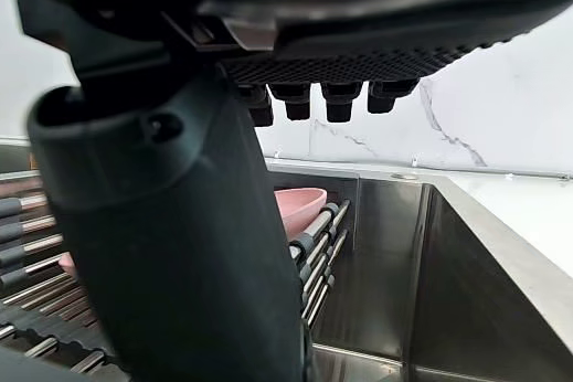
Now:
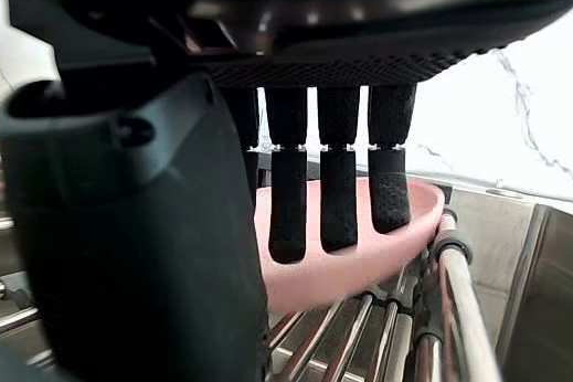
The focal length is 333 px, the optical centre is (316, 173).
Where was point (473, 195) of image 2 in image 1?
[375, 182]
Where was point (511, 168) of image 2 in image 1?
[422, 148]
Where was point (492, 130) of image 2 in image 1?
[404, 118]
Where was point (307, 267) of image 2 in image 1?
hidden
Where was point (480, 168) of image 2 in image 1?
[397, 151]
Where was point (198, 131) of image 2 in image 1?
on the gripper
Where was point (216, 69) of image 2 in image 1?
on the gripper
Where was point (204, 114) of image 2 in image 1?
on the gripper
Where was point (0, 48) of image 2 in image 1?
out of view
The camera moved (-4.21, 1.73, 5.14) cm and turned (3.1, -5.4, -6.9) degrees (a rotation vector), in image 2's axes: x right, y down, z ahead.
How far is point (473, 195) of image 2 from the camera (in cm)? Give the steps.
In image 1: (375, 182)
Lens distortion: small
Corrected for the turn = (375, 182) rotated by (-3.1, 5.4, 6.9) degrees = (406, 210)
Parallax in x = 406 − 473 = -67 px
Pixels from centre = 406 − 316 = 90 px
Depth = (focal length × move right − pixels from centre × move ahead) ÷ parallax = (333 × (-4.21) − 90 × 5.14) ÷ (-67) = (-1401.93 − 462.6) ÷ (-67) = -1864.53 ÷ (-67) = 27.8 cm
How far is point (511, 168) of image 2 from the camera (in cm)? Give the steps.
In image 1: (422, 148)
Lens distortion: small
Corrected for the turn = (422, 148) rotated by (-3.1, 5.4, 6.9) degrees = (459, 181)
Parallax in x = 459 − 511 = -52 px
Pixels from centre = 459 − 316 = 143 px
Depth = (focal length × move right − pixels from centre × move ahead) ÷ parallax = (333 × (-4.21) − 143 × 5.14) ÷ (-52) = (-1401.93 − 735.02) ÷ (-52) = -2136.95 ÷ (-52) = 41.1 cm
